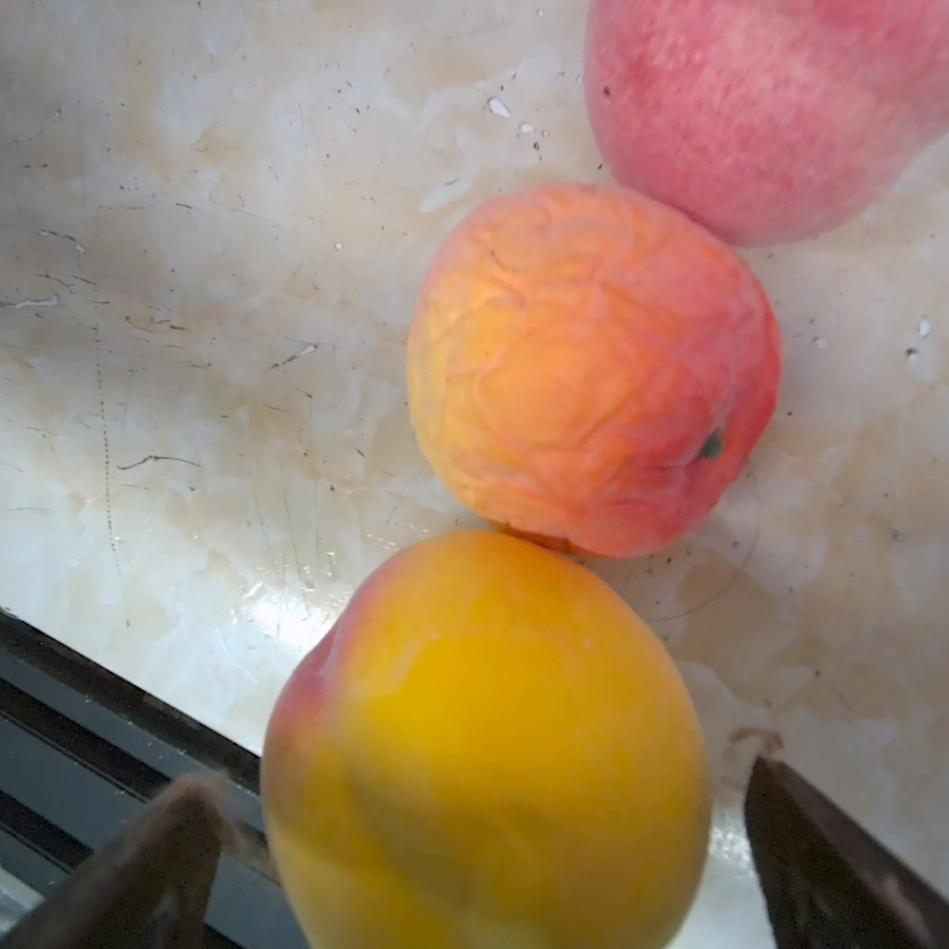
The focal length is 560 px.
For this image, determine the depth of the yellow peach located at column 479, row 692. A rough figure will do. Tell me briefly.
Close to 0.08 m.

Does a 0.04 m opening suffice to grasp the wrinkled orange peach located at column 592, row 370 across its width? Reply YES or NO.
NO.

